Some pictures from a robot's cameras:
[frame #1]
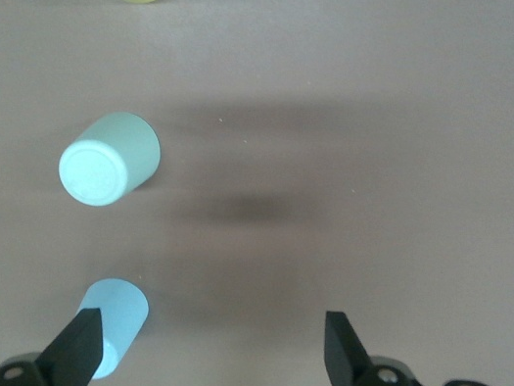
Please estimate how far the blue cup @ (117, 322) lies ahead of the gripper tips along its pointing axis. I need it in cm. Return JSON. {"estimate_cm": 20.3}
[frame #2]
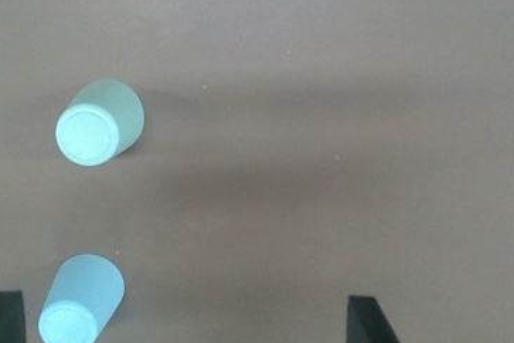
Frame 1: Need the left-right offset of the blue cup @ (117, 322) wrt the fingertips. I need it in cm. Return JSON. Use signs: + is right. {"right_cm": -11.1}
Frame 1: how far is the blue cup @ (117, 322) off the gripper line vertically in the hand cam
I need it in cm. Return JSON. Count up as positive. {"up_cm": -10.5}
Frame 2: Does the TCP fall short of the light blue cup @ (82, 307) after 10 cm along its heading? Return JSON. {"estimate": true}
